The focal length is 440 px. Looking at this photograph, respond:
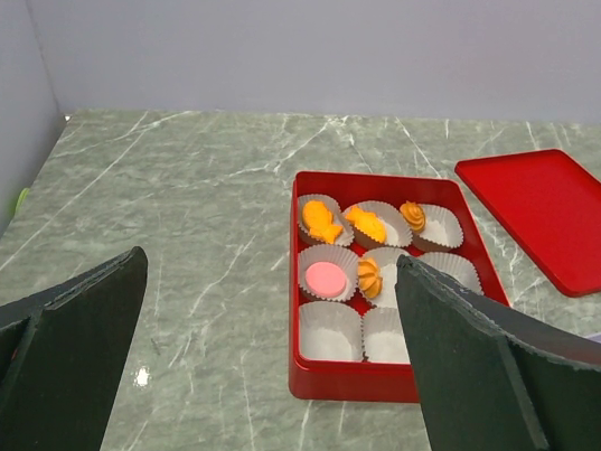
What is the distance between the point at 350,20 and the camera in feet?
2.104

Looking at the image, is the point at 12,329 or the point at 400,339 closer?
the point at 12,329

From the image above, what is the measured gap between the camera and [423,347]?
0.123 meters

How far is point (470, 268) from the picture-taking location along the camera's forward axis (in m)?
0.481

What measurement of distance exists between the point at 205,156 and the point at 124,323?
1.715 feet

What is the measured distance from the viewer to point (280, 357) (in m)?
0.418

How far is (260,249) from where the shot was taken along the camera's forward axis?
1.678 feet

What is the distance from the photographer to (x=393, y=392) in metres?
0.380

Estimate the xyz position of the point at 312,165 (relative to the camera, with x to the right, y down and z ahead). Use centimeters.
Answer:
(1.7, -8.8, 63.5)

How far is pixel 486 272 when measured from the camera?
45.3 cm

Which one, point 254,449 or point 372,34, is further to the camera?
point 372,34

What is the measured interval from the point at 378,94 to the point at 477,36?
0.559ft

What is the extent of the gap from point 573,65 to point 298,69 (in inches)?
17.86

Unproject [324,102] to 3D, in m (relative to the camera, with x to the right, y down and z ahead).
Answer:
(0.039, -0.206, 0.727)

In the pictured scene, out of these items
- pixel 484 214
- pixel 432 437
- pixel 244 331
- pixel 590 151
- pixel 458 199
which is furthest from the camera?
pixel 590 151

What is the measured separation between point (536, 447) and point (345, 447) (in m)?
0.332

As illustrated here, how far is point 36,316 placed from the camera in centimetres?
8.8

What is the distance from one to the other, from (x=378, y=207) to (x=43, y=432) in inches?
19.02

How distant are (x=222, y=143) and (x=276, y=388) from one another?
0.385m

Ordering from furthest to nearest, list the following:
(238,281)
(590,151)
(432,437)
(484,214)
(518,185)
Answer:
(590,151) > (518,185) > (484,214) > (238,281) > (432,437)

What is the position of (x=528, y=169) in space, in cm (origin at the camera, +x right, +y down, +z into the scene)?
(34.7, -8.5, 67.1)

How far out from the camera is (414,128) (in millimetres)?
731

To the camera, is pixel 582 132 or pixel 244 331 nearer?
pixel 244 331
